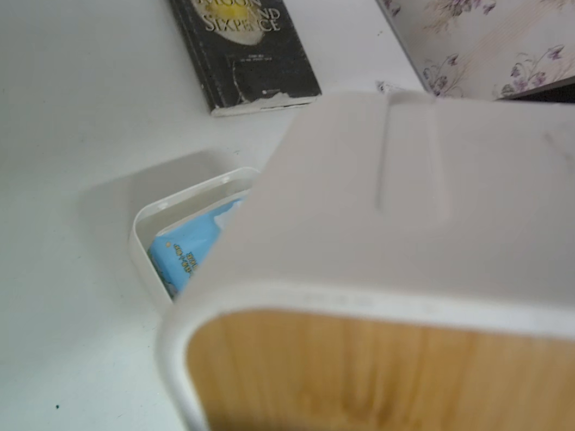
Compute the depth of pixel [23, 380] in camera coordinates. (in meters) Answer: 0.306
Pixel [85, 374] and pixel [486, 79]: which is further from the camera? Answer: pixel [486, 79]
Straight-line distance, pixel [486, 79] to pixel [23, 380]? (in meters) Answer: 0.737
Tell me the distance from the camera to pixel [114, 430]. (in meters) Answer: 0.317
Going by depth from the camera, is pixel [189, 161] the nearer one relative to pixel [129, 341]? Answer: Nope.
